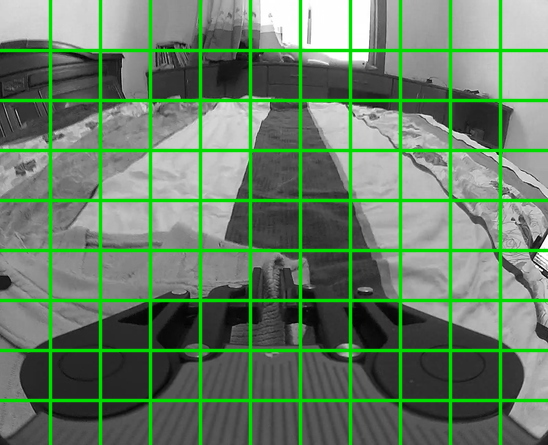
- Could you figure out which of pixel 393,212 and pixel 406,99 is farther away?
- Pixel 406,99
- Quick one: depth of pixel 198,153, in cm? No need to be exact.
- 57 centimetres
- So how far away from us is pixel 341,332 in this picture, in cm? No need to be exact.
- 6 centimetres
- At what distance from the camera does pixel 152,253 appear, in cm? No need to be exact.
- 28 centimetres
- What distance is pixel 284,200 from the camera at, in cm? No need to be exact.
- 38 centimetres
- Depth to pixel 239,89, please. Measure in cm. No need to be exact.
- 206 centimetres
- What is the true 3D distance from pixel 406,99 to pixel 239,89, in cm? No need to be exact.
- 153 centimetres
